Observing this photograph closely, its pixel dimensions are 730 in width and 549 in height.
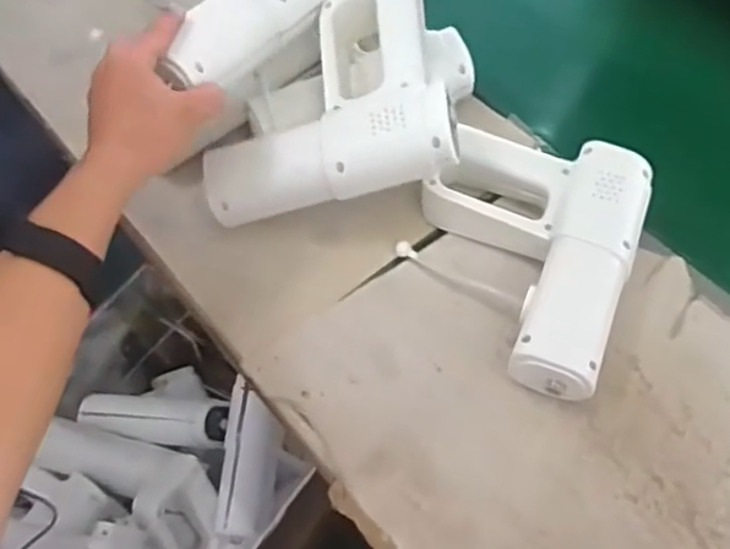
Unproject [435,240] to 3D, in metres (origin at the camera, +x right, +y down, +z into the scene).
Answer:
(0.061, -0.029, 0.621)

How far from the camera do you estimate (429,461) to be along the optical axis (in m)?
0.51

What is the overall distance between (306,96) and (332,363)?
0.26m

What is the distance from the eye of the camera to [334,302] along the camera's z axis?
0.60 metres

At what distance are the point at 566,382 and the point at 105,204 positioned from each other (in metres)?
0.34

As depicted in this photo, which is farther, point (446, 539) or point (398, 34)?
point (398, 34)

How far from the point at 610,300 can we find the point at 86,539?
62.2cm

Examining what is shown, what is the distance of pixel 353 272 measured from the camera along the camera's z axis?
0.61 metres

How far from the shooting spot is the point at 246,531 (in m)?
0.84

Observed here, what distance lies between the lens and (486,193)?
2.119 ft

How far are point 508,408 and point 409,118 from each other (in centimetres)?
23.0

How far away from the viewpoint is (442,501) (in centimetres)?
50.2

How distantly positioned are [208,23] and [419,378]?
0.32 meters

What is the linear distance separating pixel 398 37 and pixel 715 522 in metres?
0.43

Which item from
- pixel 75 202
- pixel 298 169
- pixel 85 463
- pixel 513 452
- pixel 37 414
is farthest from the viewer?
pixel 85 463

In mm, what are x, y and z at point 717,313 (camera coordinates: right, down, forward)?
(280, 31, 571)

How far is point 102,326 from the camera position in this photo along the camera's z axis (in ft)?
3.27

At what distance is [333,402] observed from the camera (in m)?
0.54

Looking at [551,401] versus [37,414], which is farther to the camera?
[551,401]

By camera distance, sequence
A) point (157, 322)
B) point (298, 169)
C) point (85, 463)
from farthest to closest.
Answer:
point (157, 322), point (85, 463), point (298, 169)

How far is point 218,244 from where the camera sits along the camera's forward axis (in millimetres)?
623

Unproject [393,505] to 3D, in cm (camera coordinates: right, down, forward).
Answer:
(2.0, 16.1, 50.2)

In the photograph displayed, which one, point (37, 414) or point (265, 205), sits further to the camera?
point (265, 205)
